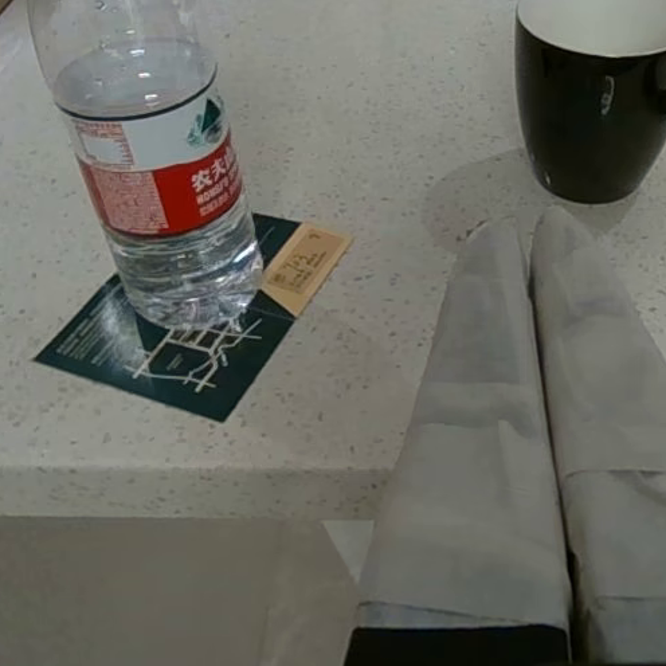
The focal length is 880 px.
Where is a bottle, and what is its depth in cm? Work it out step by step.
Location: (125, 58)
Endpoints: (53, 96), (208, 51)
Apparent size = √((208 - 53)² + (96 - 51)²) = 161 px
Actual size ≈ 5.9 cm
Distance from the camera = focal length · actual size / apparent size = 880 · 5.9 / 161 = 32.2 cm
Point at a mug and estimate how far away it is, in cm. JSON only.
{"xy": [608, 31], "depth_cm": 48.1}
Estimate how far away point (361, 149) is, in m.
0.525
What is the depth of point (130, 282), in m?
0.390
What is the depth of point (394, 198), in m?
0.490
